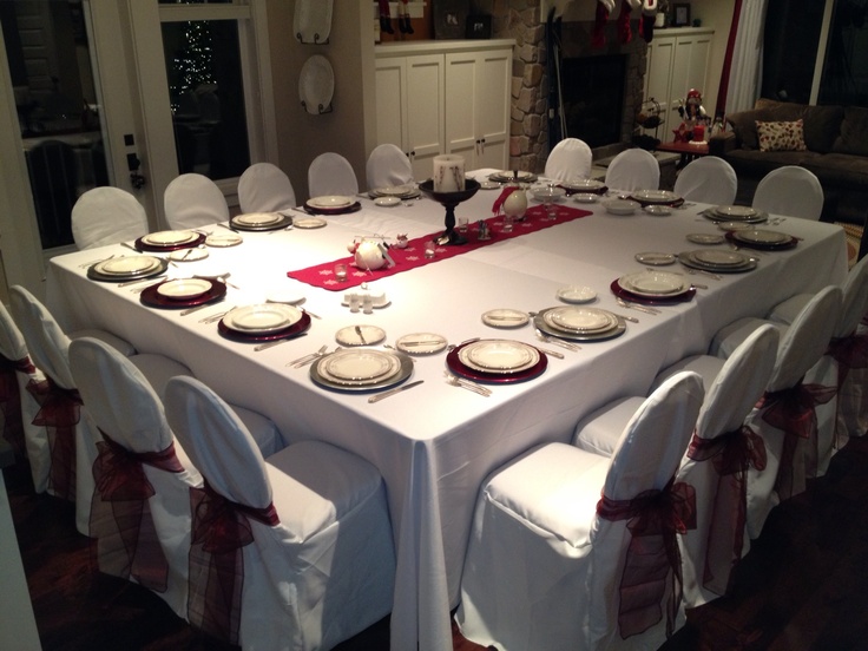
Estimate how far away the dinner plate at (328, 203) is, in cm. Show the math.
Opposite edges: (306, 201), (355, 201)
Actual size ≈ 23.1 cm
Apparent size = 355 - 306 = 49 px
Focal length ≈ 770 px
Distance from the camera = focal length * actual size / apparent size = 770 * 23.1 / 49 = 363.0 cm
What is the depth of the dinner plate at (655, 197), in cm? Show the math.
Opposite edges: (627, 197), (683, 198)
Actual size ≈ 26.4 cm
Apparent size = sqrt((683 - 627)^2 + (198 - 197)^2) = 56 px
Distance from the camera = focal length * actual size / apparent size = 770 * 26.4 / 56 = 363.0 cm
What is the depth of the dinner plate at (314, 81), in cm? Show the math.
Opposite edges: (316, 54), (316, 115)
Actual size ≈ 38.2 cm
Apparent size = 115 - 54 = 61 px
Distance from the camera = focal length * actual size / apparent size = 770 * 38.2 / 61 = 482.2 cm
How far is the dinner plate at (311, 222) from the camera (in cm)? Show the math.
Opposite edges: (292, 223), (326, 223)
Actual size ≈ 14.9 cm
Apparent size = 326 - 292 = 34 px
Distance from the camera = focal length * actual size / apparent size = 770 * 14.9 / 34 = 337.4 cm
